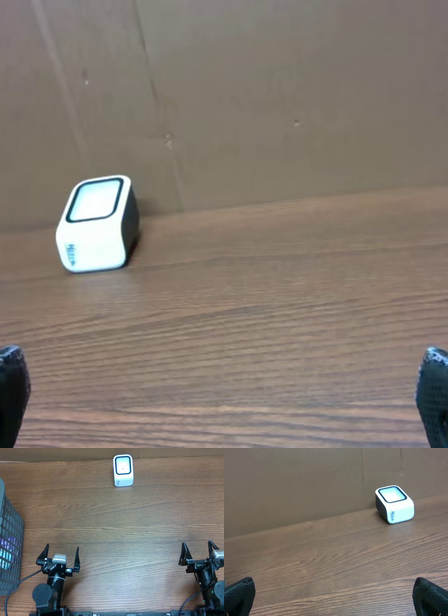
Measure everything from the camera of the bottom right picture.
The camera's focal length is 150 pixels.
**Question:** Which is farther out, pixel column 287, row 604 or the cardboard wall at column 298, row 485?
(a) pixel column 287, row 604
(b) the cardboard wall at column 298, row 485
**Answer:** b

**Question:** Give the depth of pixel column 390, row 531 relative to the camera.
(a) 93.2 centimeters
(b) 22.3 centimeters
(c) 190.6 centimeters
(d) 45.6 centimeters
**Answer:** d

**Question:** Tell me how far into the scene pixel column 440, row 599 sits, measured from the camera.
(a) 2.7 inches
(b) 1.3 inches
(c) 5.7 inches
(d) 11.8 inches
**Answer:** a

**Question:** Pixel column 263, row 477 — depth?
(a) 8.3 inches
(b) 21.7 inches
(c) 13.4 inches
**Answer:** b

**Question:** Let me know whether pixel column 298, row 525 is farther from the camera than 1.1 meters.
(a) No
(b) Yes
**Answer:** a

